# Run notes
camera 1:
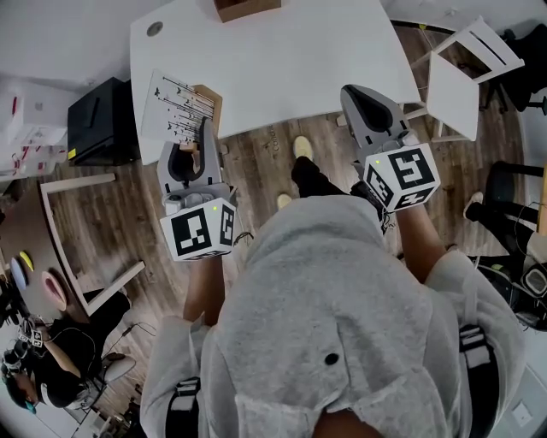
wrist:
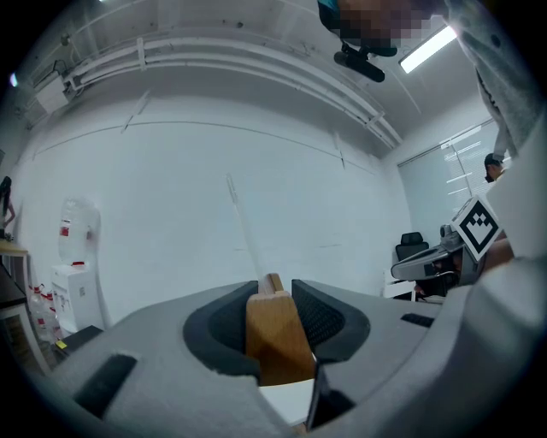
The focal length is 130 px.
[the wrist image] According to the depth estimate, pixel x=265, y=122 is 1196 millimeters from the camera.
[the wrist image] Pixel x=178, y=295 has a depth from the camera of 660 millimeters.
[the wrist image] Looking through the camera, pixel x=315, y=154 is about 1340 millimeters away.
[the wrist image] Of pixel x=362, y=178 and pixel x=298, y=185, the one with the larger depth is pixel x=362, y=178.
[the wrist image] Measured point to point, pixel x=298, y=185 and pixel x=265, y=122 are 786 millimeters apart.
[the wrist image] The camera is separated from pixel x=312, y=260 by 1058 millimeters.
